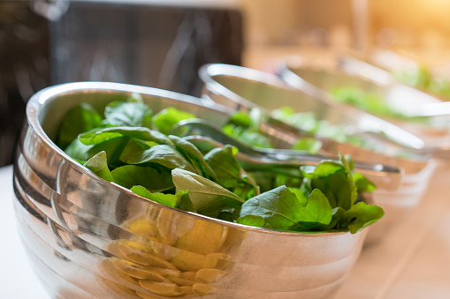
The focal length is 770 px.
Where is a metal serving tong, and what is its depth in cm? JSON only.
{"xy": [277, 156], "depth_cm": 53.9}
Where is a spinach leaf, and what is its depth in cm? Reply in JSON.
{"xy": [290, 209], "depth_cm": 43.5}
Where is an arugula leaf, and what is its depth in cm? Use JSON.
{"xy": [125, 132], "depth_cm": 45.6}
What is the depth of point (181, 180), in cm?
40.9
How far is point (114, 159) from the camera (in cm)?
46.0
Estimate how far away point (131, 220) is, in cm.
39.5
